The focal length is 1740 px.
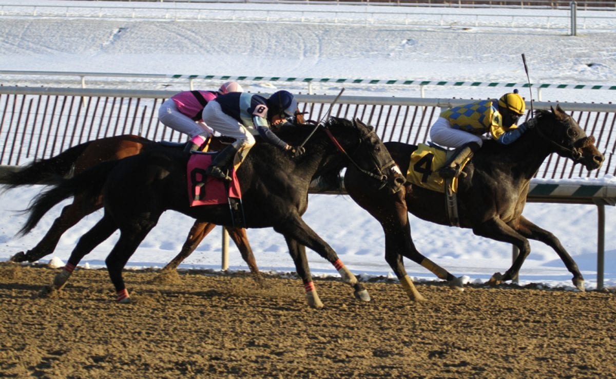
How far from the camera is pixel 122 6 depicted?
6950cm

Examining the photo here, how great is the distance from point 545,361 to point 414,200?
5135mm

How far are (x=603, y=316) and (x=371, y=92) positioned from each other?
2495 cm

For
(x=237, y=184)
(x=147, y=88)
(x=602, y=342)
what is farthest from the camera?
(x=147, y=88)

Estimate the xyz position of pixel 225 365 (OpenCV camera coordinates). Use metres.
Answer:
(-0.44, 0.93, 9.20)

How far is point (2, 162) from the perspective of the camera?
74.1 feet

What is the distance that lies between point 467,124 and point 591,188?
156 centimetres

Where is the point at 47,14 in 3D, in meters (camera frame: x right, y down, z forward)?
(-9.64, -6.48, 64.37)

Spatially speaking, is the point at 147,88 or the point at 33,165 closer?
the point at 33,165

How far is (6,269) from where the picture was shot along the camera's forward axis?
1478cm

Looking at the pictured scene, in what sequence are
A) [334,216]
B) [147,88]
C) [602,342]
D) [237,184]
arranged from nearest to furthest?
1. [602,342]
2. [237,184]
3. [334,216]
4. [147,88]

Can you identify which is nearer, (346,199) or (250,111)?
(250,111)

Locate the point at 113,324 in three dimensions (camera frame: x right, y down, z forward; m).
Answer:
(-1.26, 0.87, 11.21)

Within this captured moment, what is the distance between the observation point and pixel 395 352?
991cm

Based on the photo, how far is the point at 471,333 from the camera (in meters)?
11.0

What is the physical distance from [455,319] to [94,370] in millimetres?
3588

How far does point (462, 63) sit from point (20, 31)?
16458mm

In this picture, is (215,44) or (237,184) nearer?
(237,184)

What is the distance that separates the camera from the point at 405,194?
571 inches

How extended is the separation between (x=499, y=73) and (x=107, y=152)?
3054cm

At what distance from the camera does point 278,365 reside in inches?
363

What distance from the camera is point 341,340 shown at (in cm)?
1041

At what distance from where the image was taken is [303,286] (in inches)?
574
